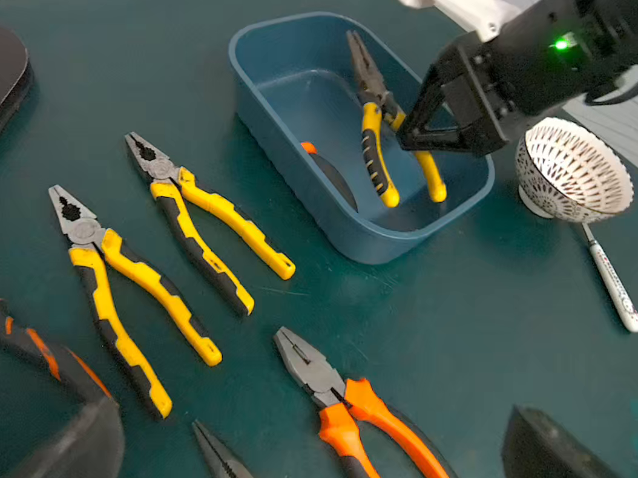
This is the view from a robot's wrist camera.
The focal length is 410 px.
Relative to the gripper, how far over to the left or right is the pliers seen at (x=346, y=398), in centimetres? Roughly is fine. right 2 cm
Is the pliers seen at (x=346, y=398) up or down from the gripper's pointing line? down
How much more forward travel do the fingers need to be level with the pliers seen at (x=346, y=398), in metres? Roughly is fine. 0.12 m
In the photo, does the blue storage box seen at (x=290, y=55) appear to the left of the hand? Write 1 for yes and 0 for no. 1
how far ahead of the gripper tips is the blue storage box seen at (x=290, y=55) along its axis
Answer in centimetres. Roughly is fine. 39 cm
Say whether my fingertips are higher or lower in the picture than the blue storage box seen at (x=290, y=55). lower
